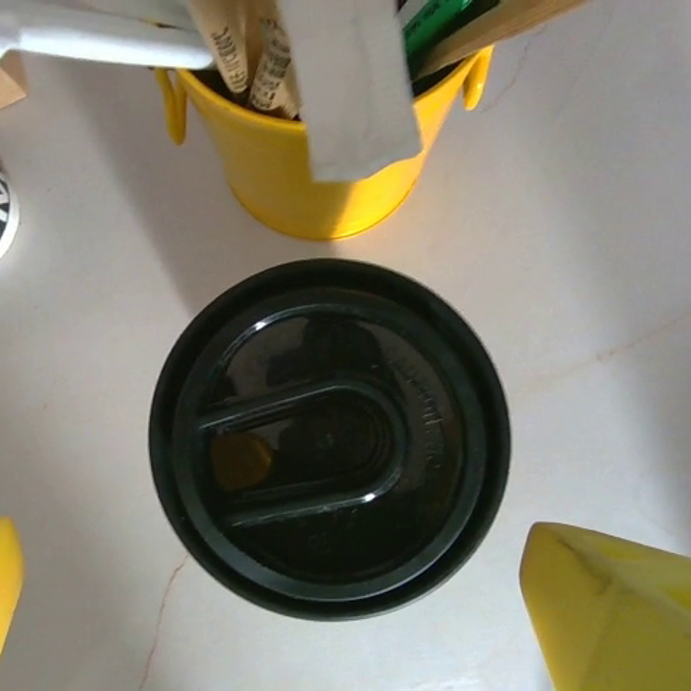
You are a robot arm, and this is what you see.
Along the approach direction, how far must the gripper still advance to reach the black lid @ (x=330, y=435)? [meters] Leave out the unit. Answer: 0.042
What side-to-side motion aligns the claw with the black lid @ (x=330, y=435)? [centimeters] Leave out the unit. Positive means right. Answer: 1.4
